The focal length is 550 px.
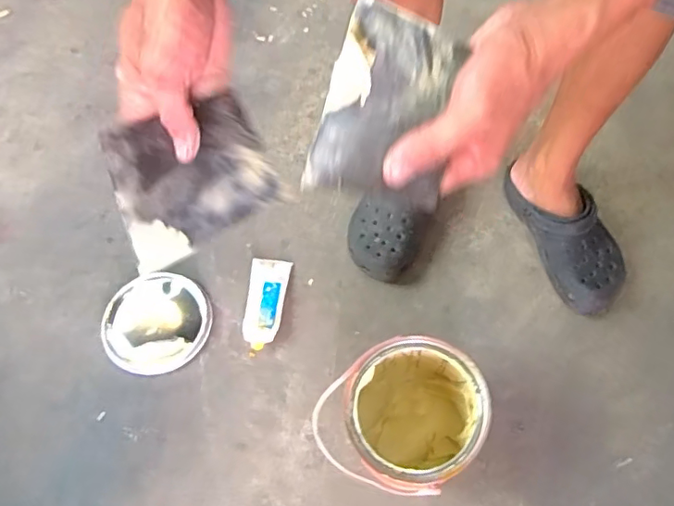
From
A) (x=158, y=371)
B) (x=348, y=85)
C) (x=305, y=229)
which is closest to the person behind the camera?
(x=348, y=85)

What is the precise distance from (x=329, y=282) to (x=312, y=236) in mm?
85

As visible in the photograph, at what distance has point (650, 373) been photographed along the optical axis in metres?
0.730

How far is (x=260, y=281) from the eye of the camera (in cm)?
81.9

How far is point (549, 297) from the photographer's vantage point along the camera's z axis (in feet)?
2.574

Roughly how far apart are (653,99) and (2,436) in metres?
1.135

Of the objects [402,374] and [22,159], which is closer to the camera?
[402,374]

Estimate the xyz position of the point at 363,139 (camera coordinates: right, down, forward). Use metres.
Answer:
(0.018, -0.071, 0.354)

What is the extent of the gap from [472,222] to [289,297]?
12.12 inches

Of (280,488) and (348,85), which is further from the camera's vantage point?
(280,488)

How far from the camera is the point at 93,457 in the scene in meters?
0.747

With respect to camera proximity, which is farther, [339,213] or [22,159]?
[22,159]

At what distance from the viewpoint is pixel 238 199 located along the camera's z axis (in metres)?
0.460

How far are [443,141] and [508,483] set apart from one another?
0.534 metres

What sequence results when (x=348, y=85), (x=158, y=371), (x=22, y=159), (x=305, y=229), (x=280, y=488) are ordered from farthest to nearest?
(x=22, y=159) > (x=305, y=229) > (x=158, y=371) > (x=280, y=488) > (x=348, y=85)

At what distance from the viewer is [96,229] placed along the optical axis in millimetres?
907

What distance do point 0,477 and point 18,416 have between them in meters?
0.078

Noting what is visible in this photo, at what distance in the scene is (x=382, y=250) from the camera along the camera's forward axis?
31.13 inches

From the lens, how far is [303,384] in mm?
759

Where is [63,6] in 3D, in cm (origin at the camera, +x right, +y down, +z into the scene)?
(-51.4, -46.4, 115.0)

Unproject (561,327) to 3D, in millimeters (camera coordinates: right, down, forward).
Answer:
(330, 110, 766)

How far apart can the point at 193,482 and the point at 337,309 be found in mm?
299

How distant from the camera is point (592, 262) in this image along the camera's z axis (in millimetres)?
751
